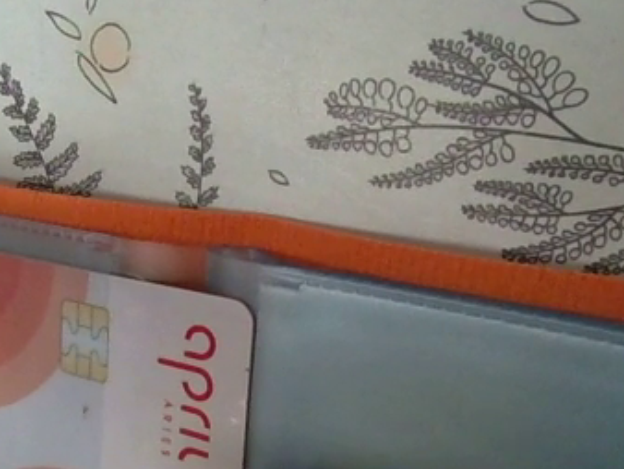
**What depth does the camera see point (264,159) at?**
10.1 cm.

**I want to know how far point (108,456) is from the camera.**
10.6 cm.

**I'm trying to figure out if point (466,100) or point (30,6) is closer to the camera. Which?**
Point (466,100).

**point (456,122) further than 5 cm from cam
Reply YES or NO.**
YES.

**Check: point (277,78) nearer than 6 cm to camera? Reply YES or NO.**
NO.

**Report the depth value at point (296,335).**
9.5 cm.

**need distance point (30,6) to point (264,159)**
4.7 cm.

